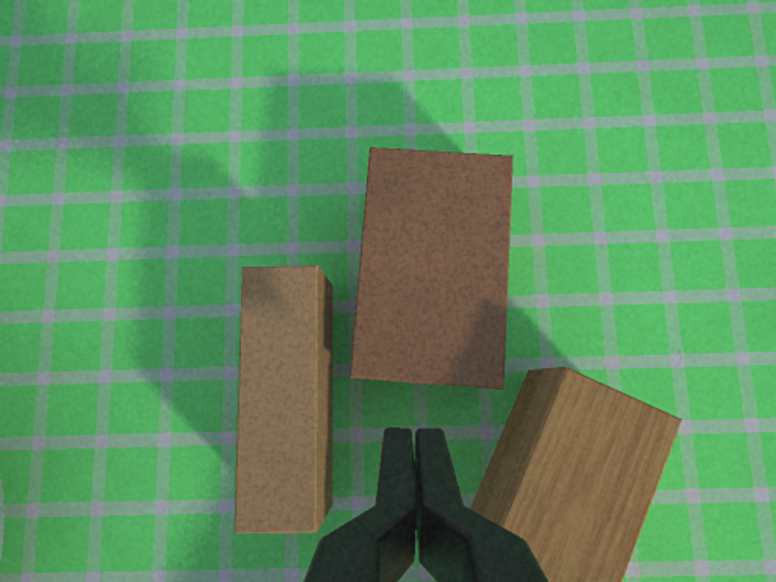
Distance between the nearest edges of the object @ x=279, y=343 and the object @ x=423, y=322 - 0.4 inches
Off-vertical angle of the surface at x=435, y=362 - 90°
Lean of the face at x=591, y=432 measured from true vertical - 90°
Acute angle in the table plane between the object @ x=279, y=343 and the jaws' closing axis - 88°
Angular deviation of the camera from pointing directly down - 10°
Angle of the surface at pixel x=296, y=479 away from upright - 90°
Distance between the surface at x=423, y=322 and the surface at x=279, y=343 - 2.1 inches
